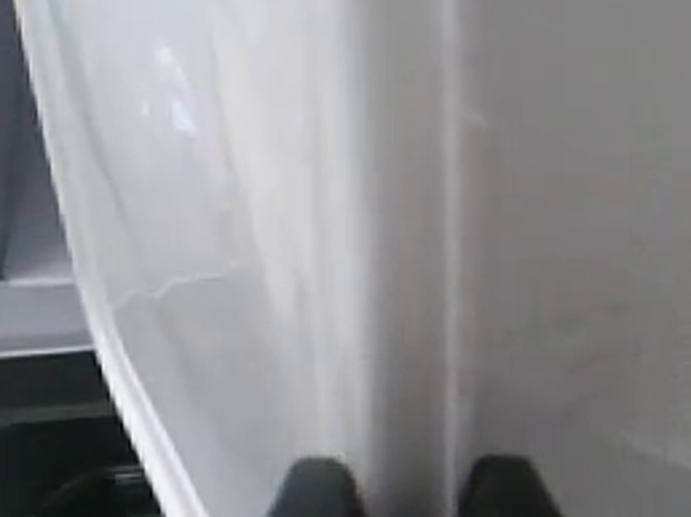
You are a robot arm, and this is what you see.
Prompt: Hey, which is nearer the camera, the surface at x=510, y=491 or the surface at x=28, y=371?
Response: The closer one is the surface at x=510, y=491.

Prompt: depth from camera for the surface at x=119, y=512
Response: It's roughly 30.2 cm from the lens.

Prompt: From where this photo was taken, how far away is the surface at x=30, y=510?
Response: It's roughly 29.7 cm from the lens.

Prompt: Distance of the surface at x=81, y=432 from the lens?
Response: Somewhere near 30.3 cm.

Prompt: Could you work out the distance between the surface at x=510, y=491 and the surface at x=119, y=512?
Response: Approximately 20.8 cm.

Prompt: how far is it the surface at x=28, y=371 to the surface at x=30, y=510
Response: It comes to 3.2 cm.

